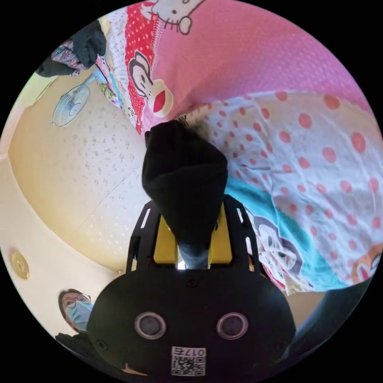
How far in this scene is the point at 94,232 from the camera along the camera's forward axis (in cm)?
133.5

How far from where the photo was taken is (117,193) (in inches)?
48.85

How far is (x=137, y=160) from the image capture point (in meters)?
1.187

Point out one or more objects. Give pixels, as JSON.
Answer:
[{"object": "black pants", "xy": [185, 179]}, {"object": "face mask", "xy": [76, 309]}]

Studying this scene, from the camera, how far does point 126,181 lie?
1.244 metres
